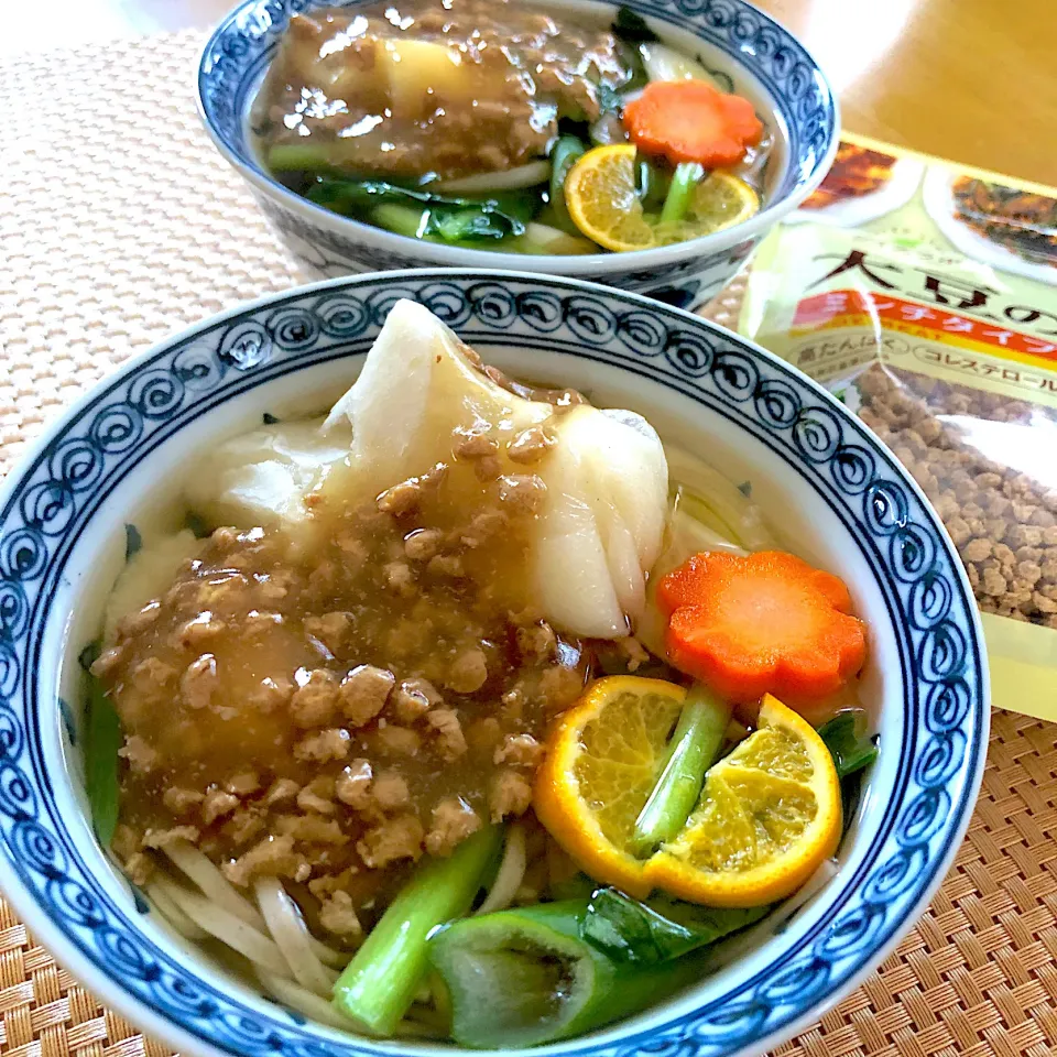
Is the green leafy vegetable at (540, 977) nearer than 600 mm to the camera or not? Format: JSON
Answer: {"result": true}
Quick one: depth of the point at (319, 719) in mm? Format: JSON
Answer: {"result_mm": 268}
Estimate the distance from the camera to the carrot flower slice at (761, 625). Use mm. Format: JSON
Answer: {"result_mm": 292}
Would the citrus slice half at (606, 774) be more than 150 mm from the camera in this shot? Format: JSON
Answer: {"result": true}
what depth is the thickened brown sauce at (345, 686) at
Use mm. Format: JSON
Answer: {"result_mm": 270}
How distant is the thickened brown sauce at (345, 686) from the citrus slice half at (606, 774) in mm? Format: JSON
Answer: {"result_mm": 50}
